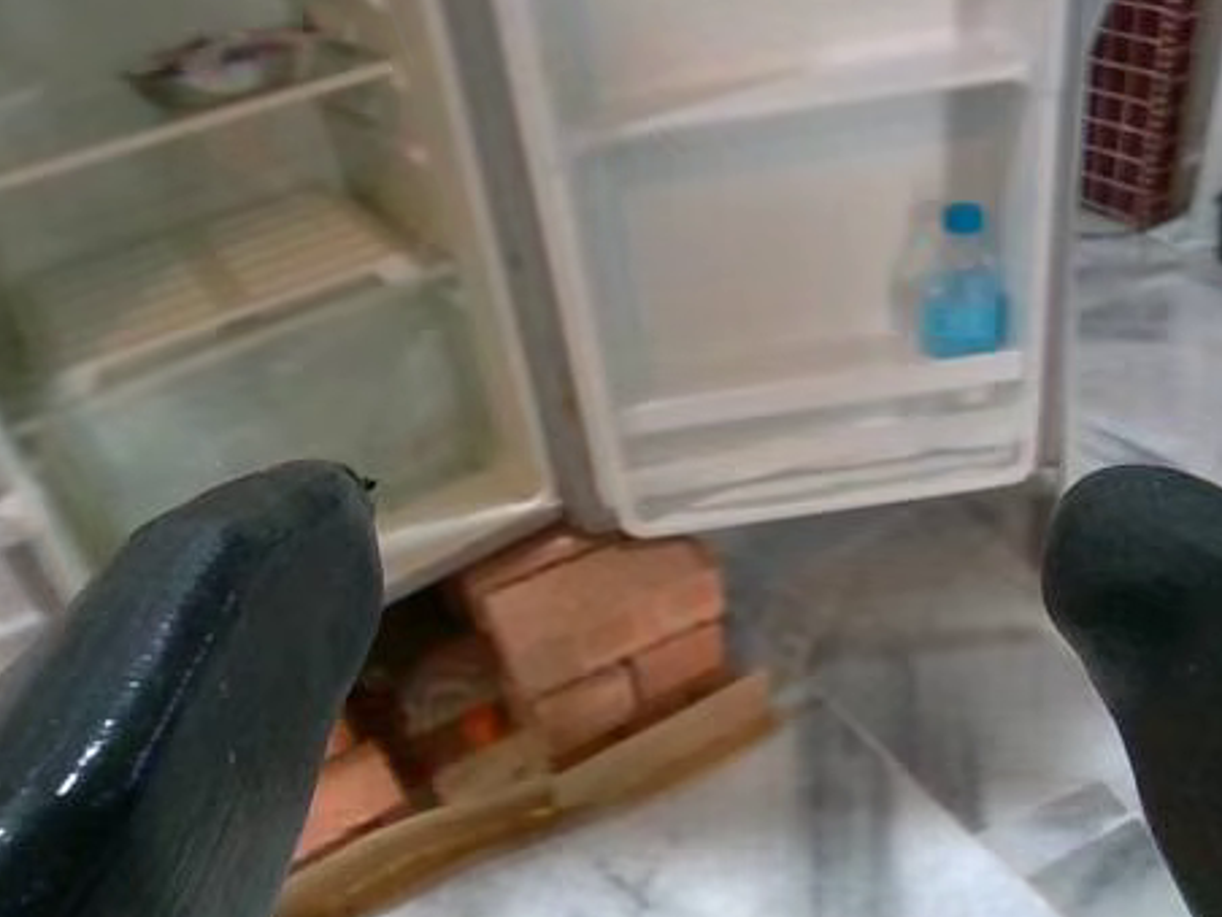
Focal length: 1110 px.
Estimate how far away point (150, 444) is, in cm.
88.6
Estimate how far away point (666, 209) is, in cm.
83.4
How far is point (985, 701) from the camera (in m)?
1.07
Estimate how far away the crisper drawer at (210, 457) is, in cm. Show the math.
True span ≈ 35.4 cm
Edge pixels: (66, 508), (472, 367)
Apparent span = sqrt((472 - 66)^2 + (508 - 367)^2) = 430 px
Depth = focal length * true span / apparent span = 1110 * 35.4 / 430 = 91.4 cm
